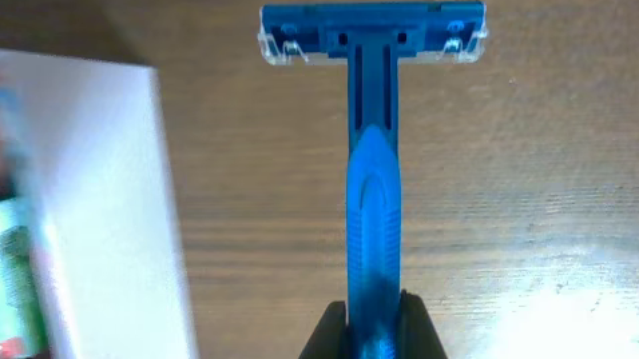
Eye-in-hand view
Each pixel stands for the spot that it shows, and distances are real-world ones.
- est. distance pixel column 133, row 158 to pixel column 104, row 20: 8.0 centimeters
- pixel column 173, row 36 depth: 22.9 centimeters
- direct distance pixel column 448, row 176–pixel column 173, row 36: 16.1 centimeters
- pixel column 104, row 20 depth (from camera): 23.2 centimeters
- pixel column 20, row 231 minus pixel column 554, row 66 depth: 3.2 centimeters
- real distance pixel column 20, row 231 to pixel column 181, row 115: 10.1 centimeters
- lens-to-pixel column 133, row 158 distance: 21.0 centimeters
